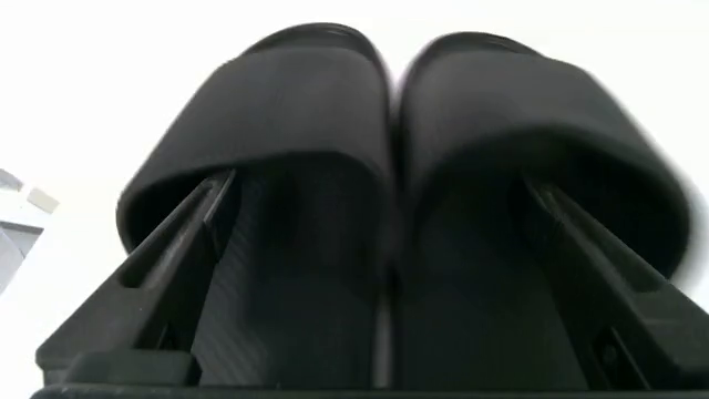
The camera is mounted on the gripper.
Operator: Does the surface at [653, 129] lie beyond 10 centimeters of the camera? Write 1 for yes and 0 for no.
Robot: 1
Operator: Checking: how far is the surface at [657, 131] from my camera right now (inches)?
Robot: It's about 7.0 inches away.
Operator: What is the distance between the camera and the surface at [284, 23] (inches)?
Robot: It's about 9.6 inches away.
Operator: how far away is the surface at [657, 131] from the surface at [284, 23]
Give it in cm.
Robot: Best guess: 22.5 centimeters.
